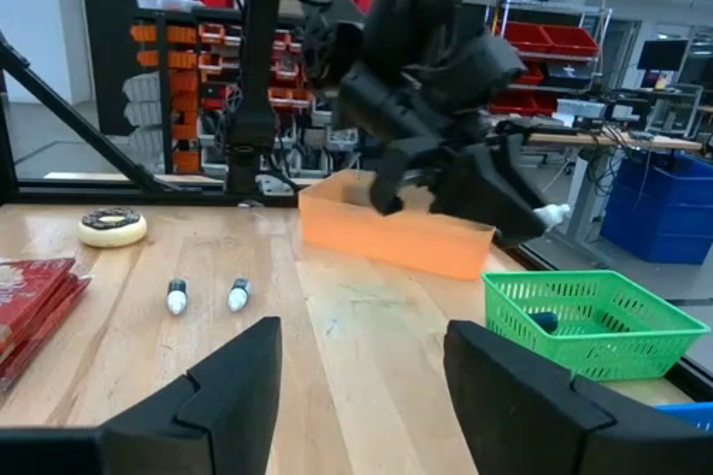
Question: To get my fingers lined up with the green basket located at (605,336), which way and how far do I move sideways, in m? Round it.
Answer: The off-center distance of the green basket located at (605,336) from the gripper centerline is 0.22 meters right.

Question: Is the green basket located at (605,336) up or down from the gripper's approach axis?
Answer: To aim directly at the green basket located at (605,336), the end effector must shift, in its own frame, down.

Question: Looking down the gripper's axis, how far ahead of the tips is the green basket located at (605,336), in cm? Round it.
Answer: The fingertips would come level with the green basket located at (605,336) after a forward move of 22 centimeters.

